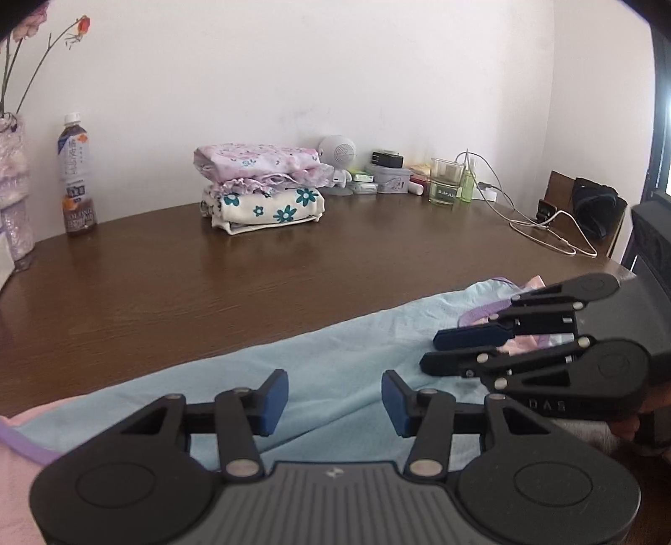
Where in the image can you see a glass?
(447, 180)

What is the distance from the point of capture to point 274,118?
0.55 metres

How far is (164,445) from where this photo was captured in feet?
0.20

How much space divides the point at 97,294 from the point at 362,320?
0.879ft

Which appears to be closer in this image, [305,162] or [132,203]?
[305,162]

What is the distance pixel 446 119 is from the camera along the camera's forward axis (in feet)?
2.61

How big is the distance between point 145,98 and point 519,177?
1.44 meters

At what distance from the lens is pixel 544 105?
104.1cm

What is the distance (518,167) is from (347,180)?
987 mm

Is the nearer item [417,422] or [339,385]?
[417,422]

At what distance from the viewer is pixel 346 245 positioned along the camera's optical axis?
0.40 meters

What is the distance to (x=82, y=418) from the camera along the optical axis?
13.3 cm

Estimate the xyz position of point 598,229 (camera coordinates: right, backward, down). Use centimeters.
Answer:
(105.7, -89.5, -29.7)

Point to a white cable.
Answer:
(529, 227)

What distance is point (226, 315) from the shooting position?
24.9cm

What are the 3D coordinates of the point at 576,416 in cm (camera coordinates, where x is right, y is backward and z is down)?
(11.1, -10.5, 5.2)

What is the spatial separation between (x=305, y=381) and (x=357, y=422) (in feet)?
0.14

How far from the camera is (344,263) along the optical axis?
352 mm

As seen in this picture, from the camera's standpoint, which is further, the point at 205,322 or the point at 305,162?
the point at 305,162
